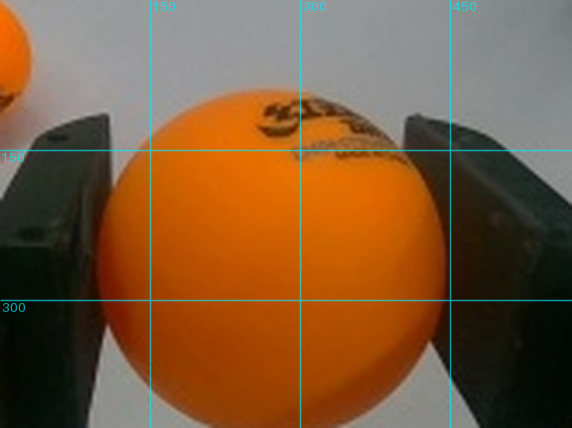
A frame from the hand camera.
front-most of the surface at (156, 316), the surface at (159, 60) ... The surface at (156, 316).
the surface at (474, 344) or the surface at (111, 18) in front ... The surface at (474, 344).
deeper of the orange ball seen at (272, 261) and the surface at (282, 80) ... The surface at (282, 80).
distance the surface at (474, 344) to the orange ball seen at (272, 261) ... 26 mm.
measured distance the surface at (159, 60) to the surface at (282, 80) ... 44 mm.
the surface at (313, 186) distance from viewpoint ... 82 mm.
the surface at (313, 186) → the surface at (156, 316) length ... 23 mm.
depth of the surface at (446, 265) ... 95 mm.
